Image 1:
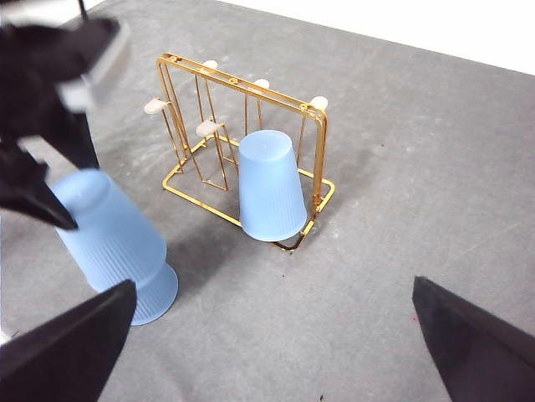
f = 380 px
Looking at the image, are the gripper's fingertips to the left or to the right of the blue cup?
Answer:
Right.
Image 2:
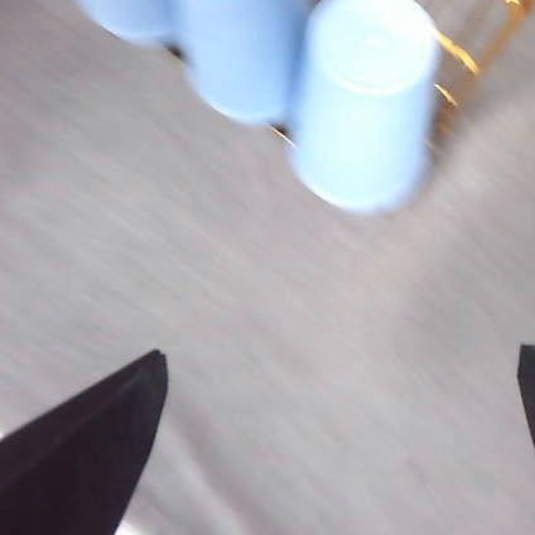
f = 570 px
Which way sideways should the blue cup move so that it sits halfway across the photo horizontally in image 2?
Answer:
Left.
